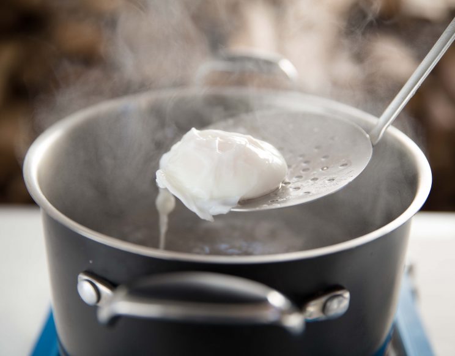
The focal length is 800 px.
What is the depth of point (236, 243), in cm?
57.7
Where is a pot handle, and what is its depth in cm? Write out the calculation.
Pixel: (206, 301)
Opposite edges: (79, 293), (347, 308)
Size in pixels = √((347 - 79)² + (308 - 293)²) = 268 px
True size ≈ 11.7 cm
Distance = focal length × true size / size in pixels = 800 × 11.7 / 268 = 34.9 cm
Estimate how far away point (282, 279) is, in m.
0.37
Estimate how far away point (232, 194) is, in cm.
47.4
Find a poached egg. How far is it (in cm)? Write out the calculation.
Pixel: (217, 172)
Opposite edges: (157, 181), (284, 161)
Size in pixels = √((284 - 157)² + (181 - 161)²) = 129 px
True size ≈ 7.7 cm
Distance = focal length × true size / size in pixels = 800 × 7.7 / 129 = 47.8 cm
